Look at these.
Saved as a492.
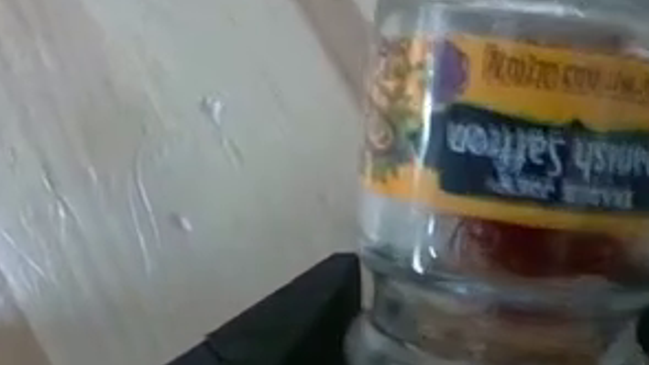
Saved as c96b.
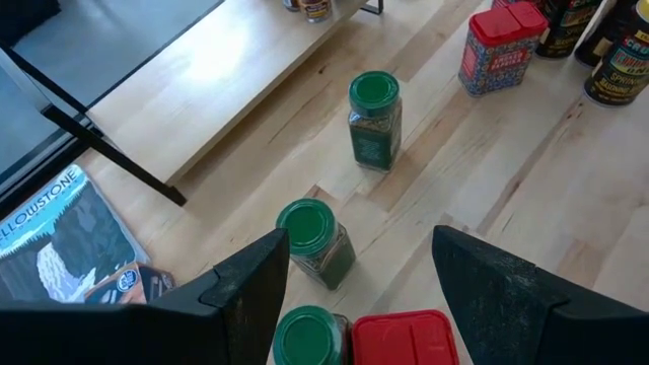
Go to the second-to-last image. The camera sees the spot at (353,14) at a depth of 11.8cm.
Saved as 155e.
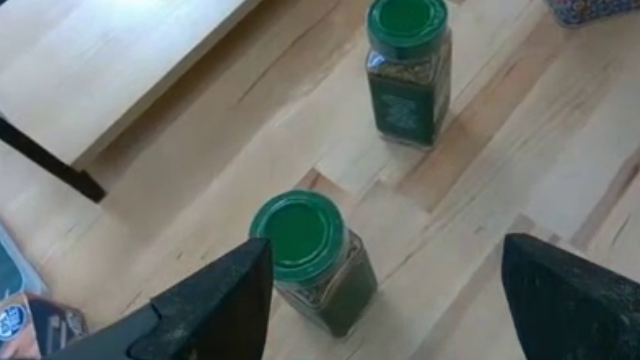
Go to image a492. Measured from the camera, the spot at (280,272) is 12.4cm away.
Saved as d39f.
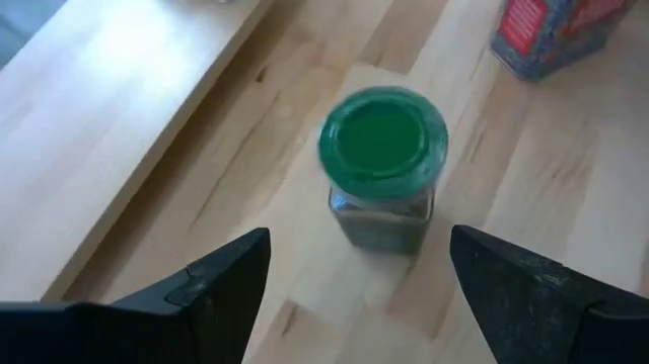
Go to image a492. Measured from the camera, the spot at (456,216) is 7.4cm away.
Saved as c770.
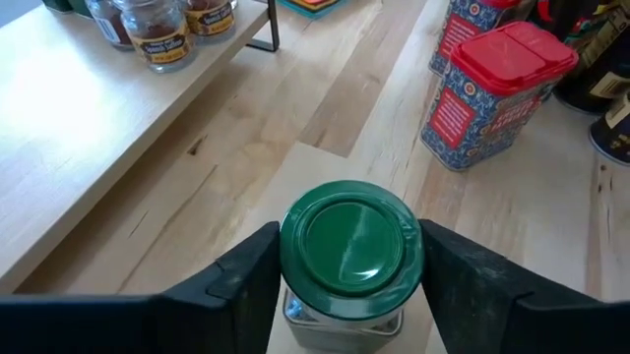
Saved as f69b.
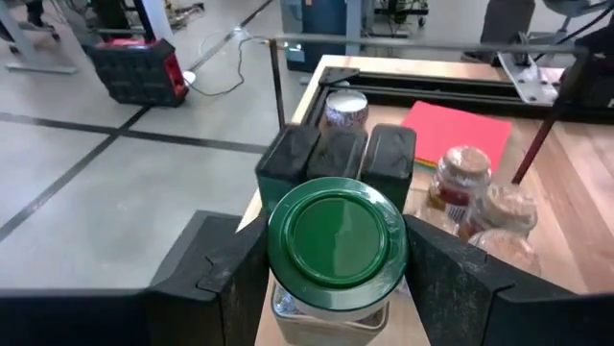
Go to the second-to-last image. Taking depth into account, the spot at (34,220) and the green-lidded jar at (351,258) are 18.0cm apart.
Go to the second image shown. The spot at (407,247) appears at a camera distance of 32.4cm.
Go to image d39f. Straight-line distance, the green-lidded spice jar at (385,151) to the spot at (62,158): 23.4cm.
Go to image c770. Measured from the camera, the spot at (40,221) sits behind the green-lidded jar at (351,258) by 7.8cm.
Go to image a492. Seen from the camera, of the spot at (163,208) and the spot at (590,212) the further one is the spot at (163,208).
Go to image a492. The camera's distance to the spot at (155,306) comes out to 13.3cm.
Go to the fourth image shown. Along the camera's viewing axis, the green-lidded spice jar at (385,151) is 11.1cm out.
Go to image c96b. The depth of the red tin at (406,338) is 21.4cm.
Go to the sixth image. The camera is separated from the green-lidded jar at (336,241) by 9.4cm.
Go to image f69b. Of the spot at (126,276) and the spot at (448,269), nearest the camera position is the spot at (448,269).
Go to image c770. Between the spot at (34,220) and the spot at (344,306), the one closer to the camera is the spot at (344,306).
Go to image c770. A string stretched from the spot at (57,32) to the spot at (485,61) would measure 33.2cm.
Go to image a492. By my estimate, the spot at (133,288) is 13.5cm from the camera.
